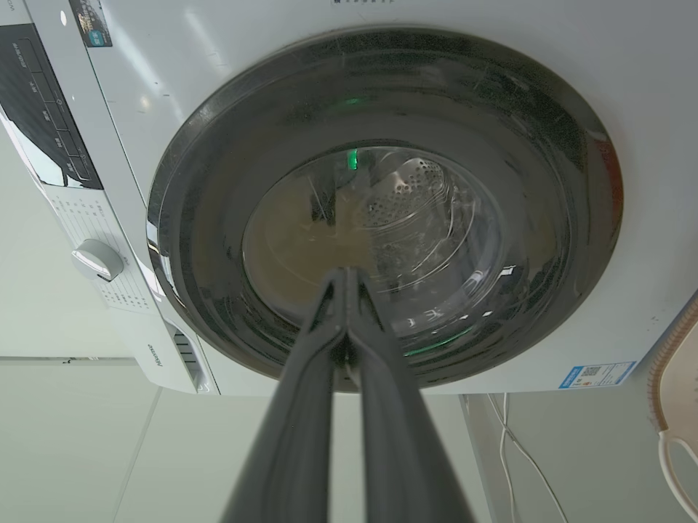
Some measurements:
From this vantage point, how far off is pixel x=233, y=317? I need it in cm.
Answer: 44.7 cm
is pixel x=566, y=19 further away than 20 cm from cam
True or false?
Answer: True
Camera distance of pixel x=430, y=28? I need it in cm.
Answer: 28.4 cm
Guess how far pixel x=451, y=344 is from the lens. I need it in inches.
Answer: 20.0 in
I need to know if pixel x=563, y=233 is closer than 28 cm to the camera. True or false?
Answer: False
